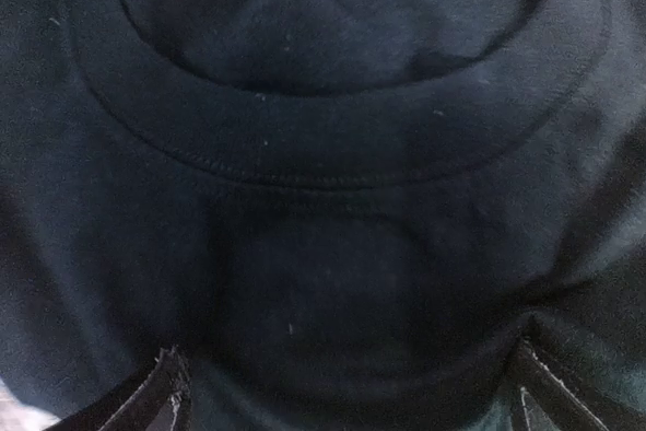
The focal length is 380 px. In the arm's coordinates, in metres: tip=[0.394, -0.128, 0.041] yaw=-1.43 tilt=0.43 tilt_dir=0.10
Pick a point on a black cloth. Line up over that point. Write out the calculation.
Black cloth: pixel (331, 174)
Where the gripper would land: (349, 368)
Offset right in the image ≈ -0.004 m
Offset up in the image ≈ 0.053 m
Image right, in the arm's axes = (cos(yaw), sin(yaw)) = (cos(-1.43), sin(-1.43)) = (0.140, -0.990)
Image up, in the arm's axes = (-sin(yaw), cos(yaw)) = (0.990, 0.140)
Move = offset right × image right + offset up × image up = -0.004 × (0.140, -0.990) + 0.053 × (0.990, 0.140) = (0.052, 0.011) m
Target = tip + move = (0.394, -0.128) + (0.052, 0.011) = (0.446, -0.117) m
Length of the move = √(0.052² + 0.011²) = 0.053 m
Already lined up (within 0.02 m)? 0.053 ≥ 0.02, so no
